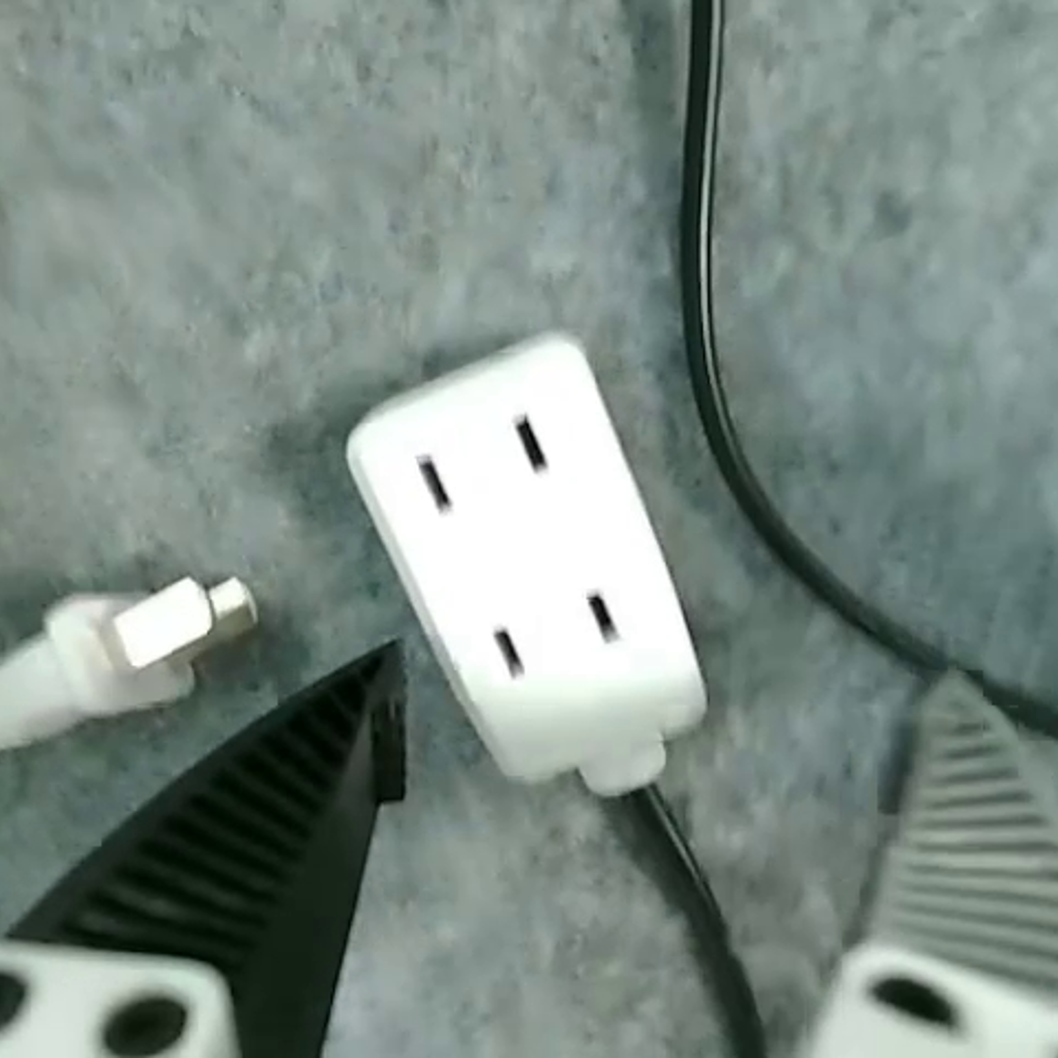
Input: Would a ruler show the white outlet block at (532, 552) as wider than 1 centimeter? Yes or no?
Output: Yes
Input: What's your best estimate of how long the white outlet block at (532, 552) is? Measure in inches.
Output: Best guess, 2.3 inches.
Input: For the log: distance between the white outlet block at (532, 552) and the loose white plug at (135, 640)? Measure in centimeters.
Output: Approximately 5.5 centimeters.
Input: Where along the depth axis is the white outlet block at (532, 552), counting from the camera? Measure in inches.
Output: Around 4.6 inches.
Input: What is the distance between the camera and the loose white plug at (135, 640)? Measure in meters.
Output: Its depth is about 0.132 meters.
